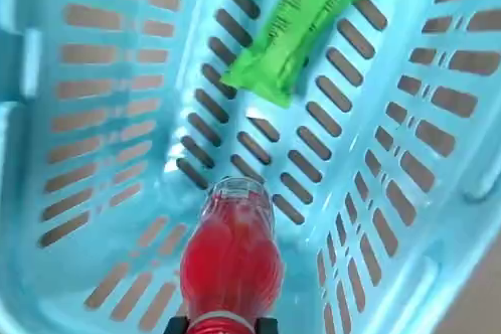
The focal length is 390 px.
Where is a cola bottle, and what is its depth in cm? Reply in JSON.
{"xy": [224, 270], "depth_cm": 16.4}
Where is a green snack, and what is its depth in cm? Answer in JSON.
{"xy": [305, 22], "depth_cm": 26.1}
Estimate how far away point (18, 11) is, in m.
0.16
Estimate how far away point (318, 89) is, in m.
0.32
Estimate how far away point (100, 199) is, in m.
0.29
